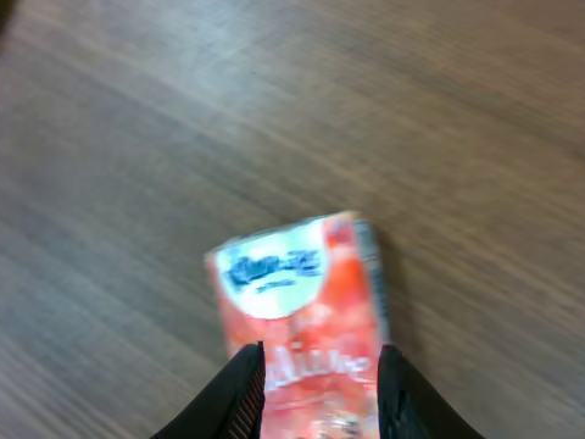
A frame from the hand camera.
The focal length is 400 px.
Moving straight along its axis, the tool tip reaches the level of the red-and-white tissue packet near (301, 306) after 24 mm.
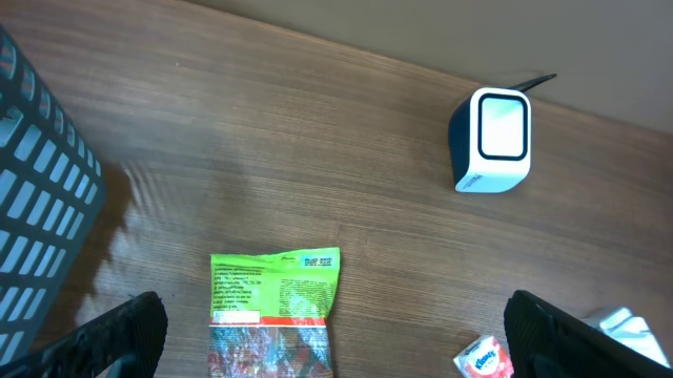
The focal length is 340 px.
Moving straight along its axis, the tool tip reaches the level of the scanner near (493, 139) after 343 mm.
